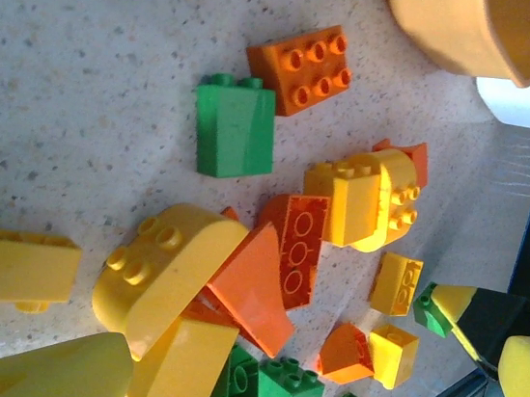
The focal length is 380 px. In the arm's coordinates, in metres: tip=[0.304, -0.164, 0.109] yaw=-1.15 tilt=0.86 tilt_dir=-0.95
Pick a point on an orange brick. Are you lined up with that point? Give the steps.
Orange brick: at (303, 66)
Where the gripper would land if lowered straight down: (176, 271)
Error right in the picture: about 0.078 m
Error up in the picture: about 0.072 m
Picture right, in the arm's axes = (cos(yaw), sin(yaw)) = (cos(-1.15), sin(-1.15)) = (0.408, -0.913)
Picture up, in the arm's axes = (-sin(yaw), cos(yaw)) = (0.913, 0.408)
Move = error right * picture right + error up * picture up = 0.078 * (0.408, -0.913) + 0.072 * (0.913, 0.408) = (0.098, -0.042) m
Target = tip + move = (0.304, -0.164) + (0.098, -0.042) = (0.402, -0.206) m
Distance to move = sqrt(0.098^2 + (-0.042)^2) = 0.107 m
Lined up (within 0.02 m)? 0.107 >= 0.02, so no
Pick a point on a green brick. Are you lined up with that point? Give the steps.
Green brick: at (235, 113)
Where the gripper would land if lowered straight down: (176, 271)
Error right in the picture: about 0.041 m
Error up in the picture: about 0.053 m
Picture right, in the arm's axes = (cos(yaw), sin(yaw)) = (cos(-1.15), sin(-1.15)) = (0.408, -0.913)
Picture up, in the arm's axes = (-sin(yaw), cos(yaw)) = (0.913, 0.408)
Move = error right * picture right + error up * picture up = 0.041 * (0.408, -0.913) + 0.053 * (0.913, 0.408) = (0.065, -0.016) m
Target = tip + move = (0.304, -0.164) + (0.065, -0.016) = (0.369, -0.180) m
Distance to move = sqrt(0.065^2 + (-0.016)^2) = 0.067 m
Lined up (within 0.02 m)? 0.067 >= 0.02, so no
